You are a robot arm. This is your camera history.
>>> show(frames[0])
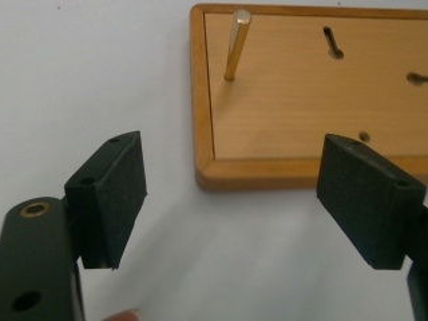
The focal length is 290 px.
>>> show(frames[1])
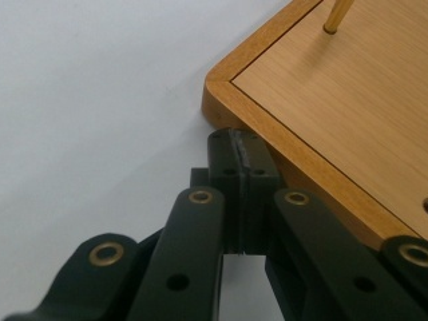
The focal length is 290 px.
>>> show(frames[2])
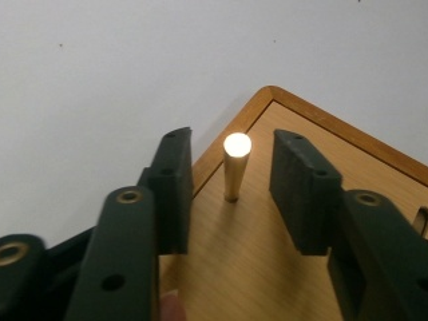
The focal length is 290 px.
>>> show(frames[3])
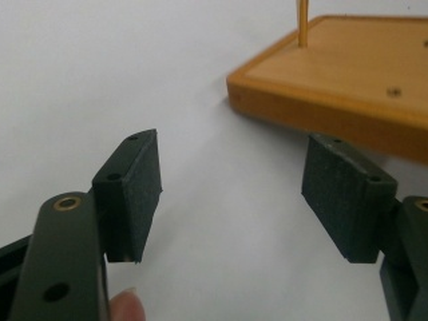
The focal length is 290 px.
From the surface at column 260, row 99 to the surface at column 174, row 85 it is 5.6 cm.
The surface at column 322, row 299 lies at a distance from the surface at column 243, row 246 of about 4.4 cm.
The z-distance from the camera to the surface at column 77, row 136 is 15.3 cm.
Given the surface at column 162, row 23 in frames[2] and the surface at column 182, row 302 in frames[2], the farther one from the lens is the surface at column 162, row 23 in frames[2].
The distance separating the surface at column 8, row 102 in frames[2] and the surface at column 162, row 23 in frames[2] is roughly 10.7 cm.
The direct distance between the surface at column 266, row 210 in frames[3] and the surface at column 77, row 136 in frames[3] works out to 10.8 cm.
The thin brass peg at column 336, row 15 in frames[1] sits 11.2 cm from the camera.
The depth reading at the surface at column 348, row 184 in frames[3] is 8.2 cm.
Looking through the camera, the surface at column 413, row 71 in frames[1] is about 11.5 cm away.
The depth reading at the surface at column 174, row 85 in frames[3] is 18.5 cm.
